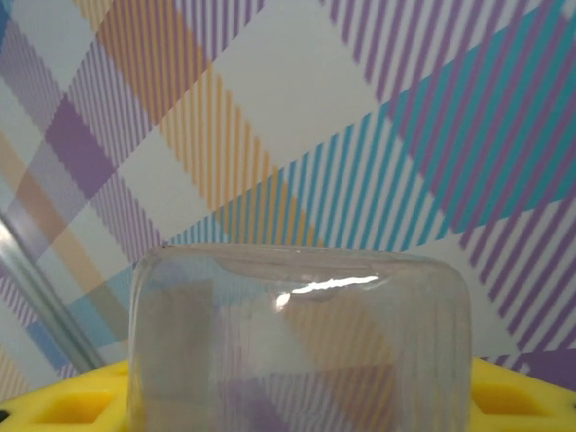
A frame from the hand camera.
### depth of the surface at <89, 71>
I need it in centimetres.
Around 33.9 cm.

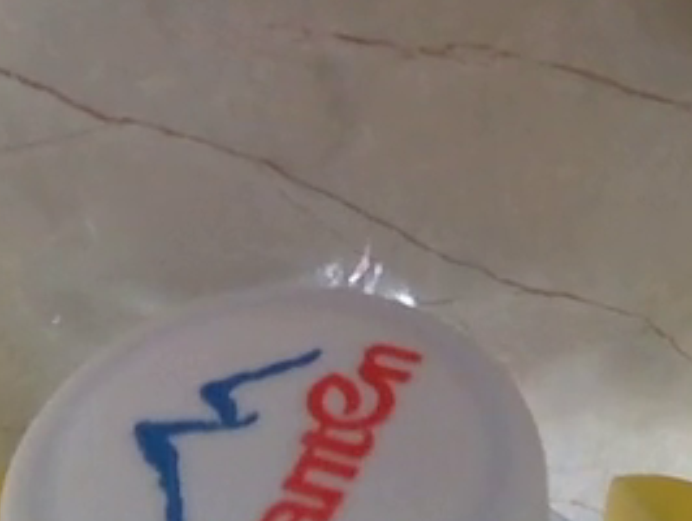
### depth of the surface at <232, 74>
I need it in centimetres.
Around 7.6 cm.

